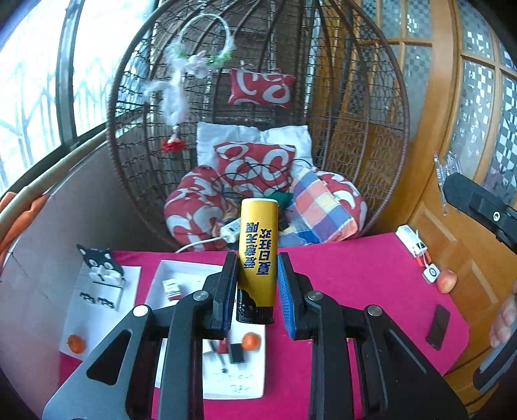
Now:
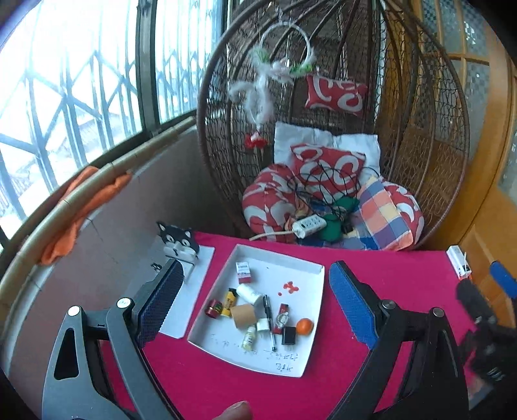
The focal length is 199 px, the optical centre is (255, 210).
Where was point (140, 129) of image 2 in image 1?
[58, 144]
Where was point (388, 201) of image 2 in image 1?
[324, 191]
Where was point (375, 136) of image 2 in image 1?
[304, 127]
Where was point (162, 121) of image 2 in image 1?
[79, 133]
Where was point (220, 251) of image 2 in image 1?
[147, 270]
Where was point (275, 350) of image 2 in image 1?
[225, 371]
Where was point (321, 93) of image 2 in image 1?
[245, 88]
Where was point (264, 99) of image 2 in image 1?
[179, 96]
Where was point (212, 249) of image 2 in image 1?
[139, 268]
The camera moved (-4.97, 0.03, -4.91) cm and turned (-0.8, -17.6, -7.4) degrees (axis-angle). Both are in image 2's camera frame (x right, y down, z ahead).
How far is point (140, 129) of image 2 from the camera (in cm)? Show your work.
In image 1: (58, 144)
Lens distortion: too large to triangulate
Estimated depth ≈ 61.5 cm
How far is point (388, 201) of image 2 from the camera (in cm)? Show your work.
In image 1: (324, 191)
Lens distortion: too large to triangulate
Estimated depth ≈ 64.4 cm
